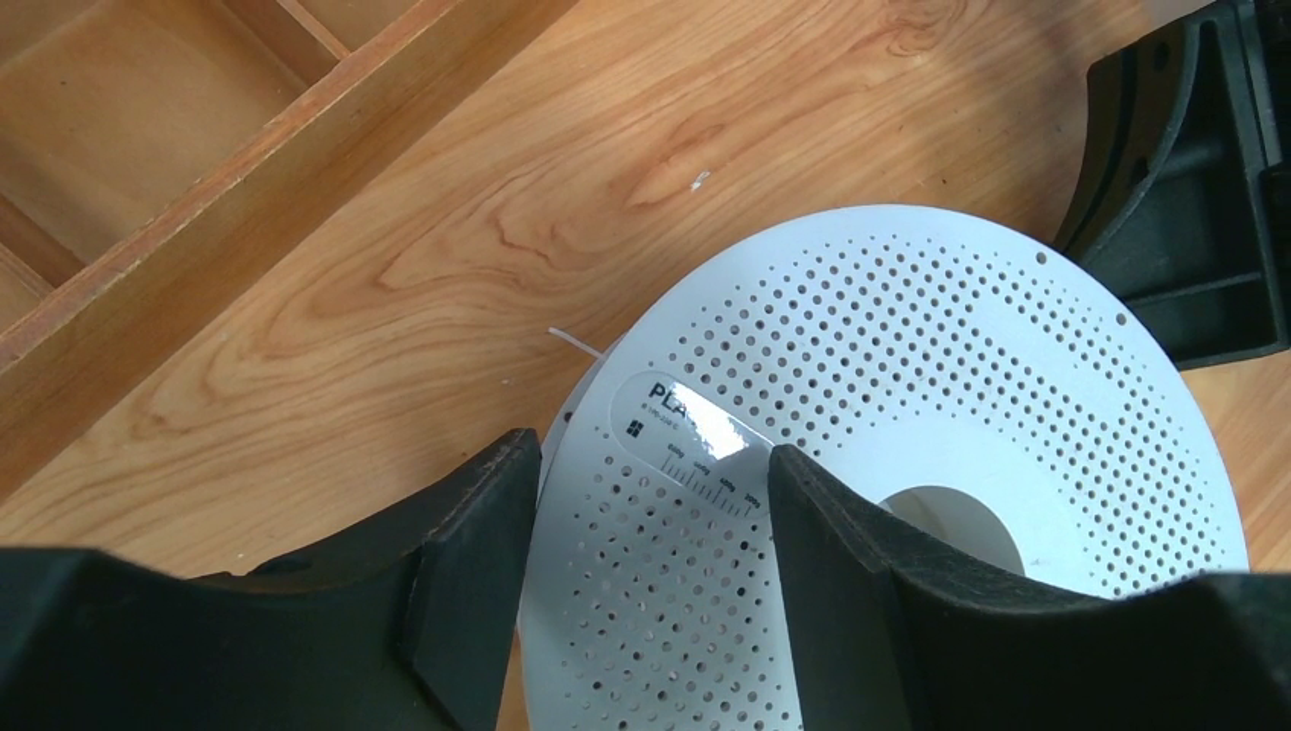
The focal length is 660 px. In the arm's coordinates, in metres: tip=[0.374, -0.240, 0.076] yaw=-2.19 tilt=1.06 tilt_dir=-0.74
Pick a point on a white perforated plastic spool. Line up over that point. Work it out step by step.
White perforated plastic spool: at (889, 334)
Spot straight below the gripper: (654, 453)
Offset right in the image ≈ 0.059 m
Offset up in the image ≈ 0.031 m
Image right, in the arm's axes = (cos(yaw), sin(yaw)) = (cos(-2.19), sin(-2.19)) = (-0.580, -0.814)
Image up, in the arm's axes = (-sin(yaw), cos(yaw)) = (0.814, -0.580)
Move = offset right · image right + offset up · image up = 0.059 · (-0.580, -0.814) + 0.031 · (0.814, -0.580) = (-0.009, -0.066) m
Target = tip + move = (0.374, -0.240) + (-0.009, -0.066) = (0.365, -0.306) m
Distance to move = √((-0.009)² + (-0.066)²) = 0.067 m
Already lined up (within 0.02 m)? 0.067 ≥ 0.02, so no
